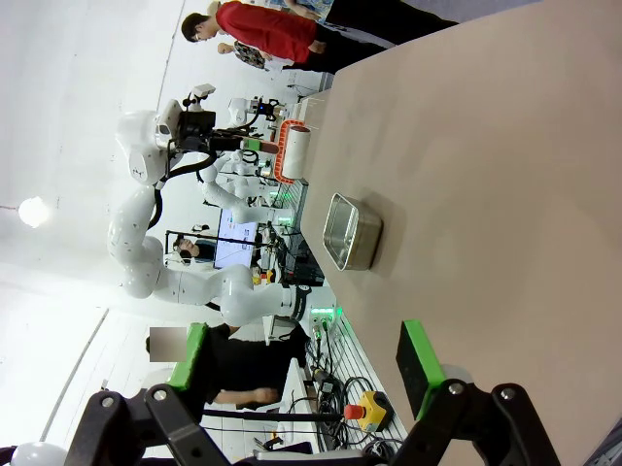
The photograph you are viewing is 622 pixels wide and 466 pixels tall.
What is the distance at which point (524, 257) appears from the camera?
318mm

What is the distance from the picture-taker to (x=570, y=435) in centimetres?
21.2

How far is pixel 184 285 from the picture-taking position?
106.2cm

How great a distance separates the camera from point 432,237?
491mm

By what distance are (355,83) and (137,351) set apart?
3213 mm

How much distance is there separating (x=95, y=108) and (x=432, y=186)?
12.976 ft

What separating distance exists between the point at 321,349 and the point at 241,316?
0.32 meters

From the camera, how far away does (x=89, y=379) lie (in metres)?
2.51

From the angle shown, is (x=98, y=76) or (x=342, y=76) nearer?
(x=342, y=76)

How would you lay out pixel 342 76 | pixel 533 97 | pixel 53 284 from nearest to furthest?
pixel 533 97 → pixel 342 76 → pixel 53 284

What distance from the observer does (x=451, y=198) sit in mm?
458

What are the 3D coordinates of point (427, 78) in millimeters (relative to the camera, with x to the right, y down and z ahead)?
(202, -285, 552)

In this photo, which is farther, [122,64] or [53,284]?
[53,284]

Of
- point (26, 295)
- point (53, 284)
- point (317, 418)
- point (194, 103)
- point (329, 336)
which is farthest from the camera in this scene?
point (53, 284)

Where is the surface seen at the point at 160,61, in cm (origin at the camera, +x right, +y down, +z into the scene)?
(-162.8, -192.4, 321.4)

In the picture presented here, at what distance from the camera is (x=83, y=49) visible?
291.6 centimetres

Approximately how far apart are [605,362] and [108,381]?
10.933ft

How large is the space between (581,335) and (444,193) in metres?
0.29

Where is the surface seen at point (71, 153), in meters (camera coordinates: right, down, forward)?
(-2.725, -0.979, 3.256)

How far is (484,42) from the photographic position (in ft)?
1.31

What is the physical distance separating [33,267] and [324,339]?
424.1 centimetres

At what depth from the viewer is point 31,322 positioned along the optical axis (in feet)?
8.98

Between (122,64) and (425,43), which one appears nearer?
(425,43)
